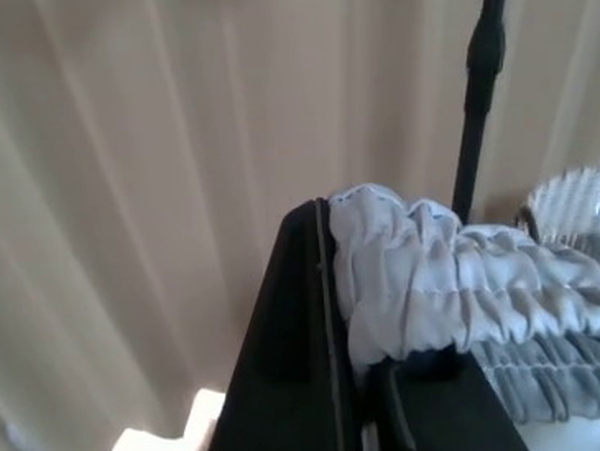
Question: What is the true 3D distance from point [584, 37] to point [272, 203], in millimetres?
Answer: Approx. 639 mm

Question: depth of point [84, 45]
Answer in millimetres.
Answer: Approx. 590 mm

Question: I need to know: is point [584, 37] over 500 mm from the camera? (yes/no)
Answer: Yes

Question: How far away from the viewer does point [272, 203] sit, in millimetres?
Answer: Approx. 855 mm

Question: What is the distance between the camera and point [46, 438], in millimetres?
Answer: Approx. 869 mm

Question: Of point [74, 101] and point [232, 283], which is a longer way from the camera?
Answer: Point [232, 283]

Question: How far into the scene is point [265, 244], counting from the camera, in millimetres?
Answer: Approx. 905 mm

